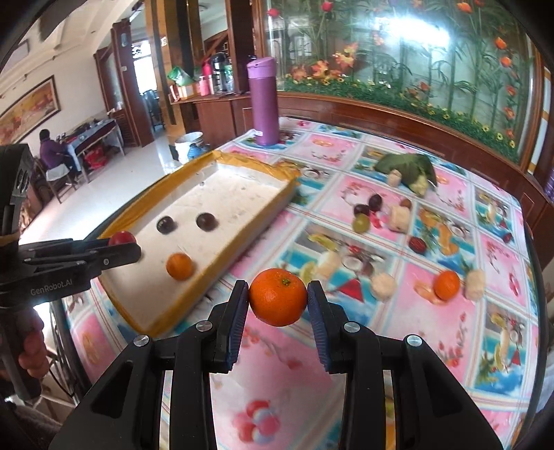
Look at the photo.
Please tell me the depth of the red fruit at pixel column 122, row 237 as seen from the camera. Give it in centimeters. About 16.1 cm.
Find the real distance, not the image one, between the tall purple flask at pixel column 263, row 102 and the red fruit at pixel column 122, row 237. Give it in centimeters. About 41.2 cm apart.
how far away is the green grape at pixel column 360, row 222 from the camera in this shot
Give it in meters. I'd estimate 0.261 m.
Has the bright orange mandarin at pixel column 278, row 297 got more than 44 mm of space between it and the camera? yes
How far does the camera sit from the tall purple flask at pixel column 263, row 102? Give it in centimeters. The depth is 42.0 cm.
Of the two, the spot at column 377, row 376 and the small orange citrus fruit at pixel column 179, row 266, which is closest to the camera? The spot at column 377, row 376 is closer to the camera.
